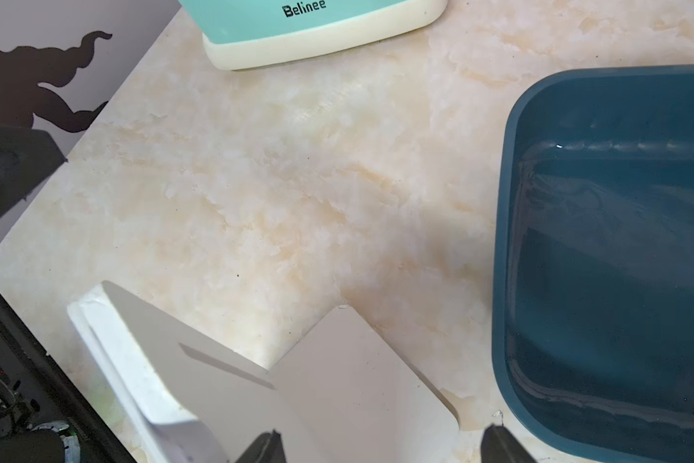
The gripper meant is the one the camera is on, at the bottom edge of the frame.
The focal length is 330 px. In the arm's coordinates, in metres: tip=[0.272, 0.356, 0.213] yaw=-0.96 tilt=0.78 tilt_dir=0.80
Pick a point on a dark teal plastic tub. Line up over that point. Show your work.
Dark teal plastic tub: at (680, 282)
Where the gripper would land: (427, 399)
Error right in the picture ≈ 0.204 m
Error up in the picture ≈ 0.086 m
Picture right, in the arm's axes = (cos(yaw), sin(yaw)) = (cos(-0.96), sin(-0.96)) = (0.574, -0.819)
Picture up, in the arm's axes = (-sin(yaw), cos(yaw)) = (0.819, 0.574)
Move = error right × picture right + error up × picture up = 0.204 × (0.574, -0.819) + 0.086 × (0.819, 0.574) = (0.188, -0.118) m
Goal = tip + move = (0.272, 0.356) + (0.188, -0.118) = (0.460, 0.238) m
Distance to move = √(0.188² + (-0.118)²) = 0.222 m
Lined up to begin with (within 0.02 m)? 0.222 ≥ 0.02, so no
